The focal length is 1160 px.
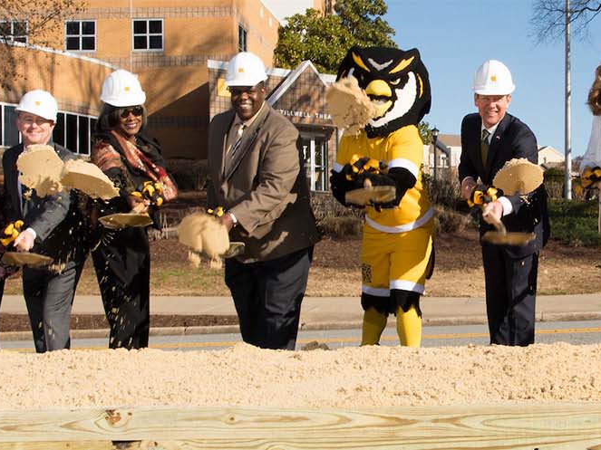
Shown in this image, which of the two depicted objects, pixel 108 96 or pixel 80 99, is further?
pixel 80 99

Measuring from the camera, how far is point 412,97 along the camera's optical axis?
5319 mm

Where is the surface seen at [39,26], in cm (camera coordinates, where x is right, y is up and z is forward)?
(-441, 342, 2109)

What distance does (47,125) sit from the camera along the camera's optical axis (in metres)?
5.78

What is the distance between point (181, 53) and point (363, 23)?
7505 mm

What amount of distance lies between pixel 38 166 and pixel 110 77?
53 cm

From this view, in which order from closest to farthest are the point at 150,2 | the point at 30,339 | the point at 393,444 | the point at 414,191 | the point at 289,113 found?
the point at 393,444
the point at 414,191
the point at 30,339
the point at 289,113
the point at 150,2

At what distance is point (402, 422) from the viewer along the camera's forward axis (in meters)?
3.53

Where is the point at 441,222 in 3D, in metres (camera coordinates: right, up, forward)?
(2.47, 0.05, 20.39)

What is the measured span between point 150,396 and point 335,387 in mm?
612

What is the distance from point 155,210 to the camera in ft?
18.8

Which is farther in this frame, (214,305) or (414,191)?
(214,305)

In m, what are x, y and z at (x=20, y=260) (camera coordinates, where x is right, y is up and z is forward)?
(-1.19, -0.15, 5.32)

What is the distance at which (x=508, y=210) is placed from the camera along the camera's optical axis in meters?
5.22

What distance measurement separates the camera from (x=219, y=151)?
18.2 feet

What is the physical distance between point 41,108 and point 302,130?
23191 millimetres

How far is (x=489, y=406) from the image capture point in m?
3.54

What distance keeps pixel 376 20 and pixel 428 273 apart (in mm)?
36532

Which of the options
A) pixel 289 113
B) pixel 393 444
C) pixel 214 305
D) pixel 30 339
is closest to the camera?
pixel 393 444

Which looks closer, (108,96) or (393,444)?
(393,444)

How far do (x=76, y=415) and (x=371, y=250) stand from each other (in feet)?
6.62

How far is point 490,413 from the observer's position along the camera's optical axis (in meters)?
3.52

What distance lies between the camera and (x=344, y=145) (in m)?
5.44
